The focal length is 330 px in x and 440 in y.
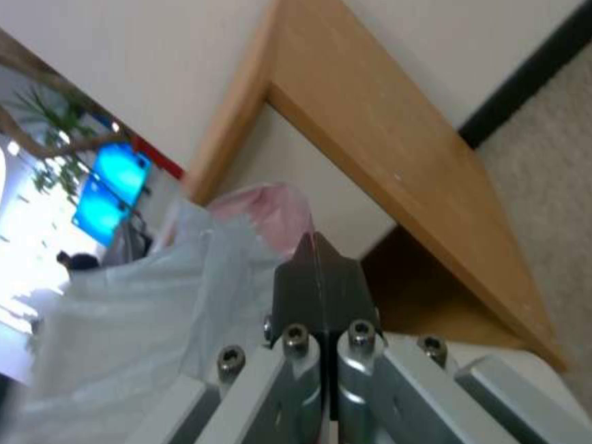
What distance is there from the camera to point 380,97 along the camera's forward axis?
412 mm

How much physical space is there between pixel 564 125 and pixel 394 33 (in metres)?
0.292

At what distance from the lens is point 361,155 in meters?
0.299

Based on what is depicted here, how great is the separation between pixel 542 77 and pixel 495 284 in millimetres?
404

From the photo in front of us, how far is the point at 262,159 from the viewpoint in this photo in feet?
0.963

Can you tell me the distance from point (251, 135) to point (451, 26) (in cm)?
47.2

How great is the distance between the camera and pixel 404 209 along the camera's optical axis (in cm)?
30.8

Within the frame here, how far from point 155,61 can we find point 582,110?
28.55 inches

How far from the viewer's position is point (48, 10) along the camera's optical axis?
0.583 meters

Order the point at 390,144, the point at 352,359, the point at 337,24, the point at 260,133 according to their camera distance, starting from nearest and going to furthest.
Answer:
the point at 352,359
the point at 260,133
the point at 390,144
the point at 337,24

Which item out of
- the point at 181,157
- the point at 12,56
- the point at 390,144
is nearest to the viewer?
the point at 390,144

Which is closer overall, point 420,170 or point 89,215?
point 420,170

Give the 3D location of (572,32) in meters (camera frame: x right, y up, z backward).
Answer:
(0.467, 0.240, -0.566)

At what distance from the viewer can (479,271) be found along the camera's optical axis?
35.8 cm

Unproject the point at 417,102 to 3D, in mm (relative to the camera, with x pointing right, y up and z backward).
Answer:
(192, 141, -527)

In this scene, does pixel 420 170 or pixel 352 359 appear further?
pixel 420 170

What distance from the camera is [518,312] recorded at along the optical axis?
382 millimetres

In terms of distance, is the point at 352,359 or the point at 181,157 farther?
the point at 181,157

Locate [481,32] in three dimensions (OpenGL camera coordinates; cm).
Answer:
(32.2, 24.7, -57.9)

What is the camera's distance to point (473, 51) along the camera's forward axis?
1.957ft

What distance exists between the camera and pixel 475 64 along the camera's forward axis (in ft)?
1.994

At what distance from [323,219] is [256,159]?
0.083m

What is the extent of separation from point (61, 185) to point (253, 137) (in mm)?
5594
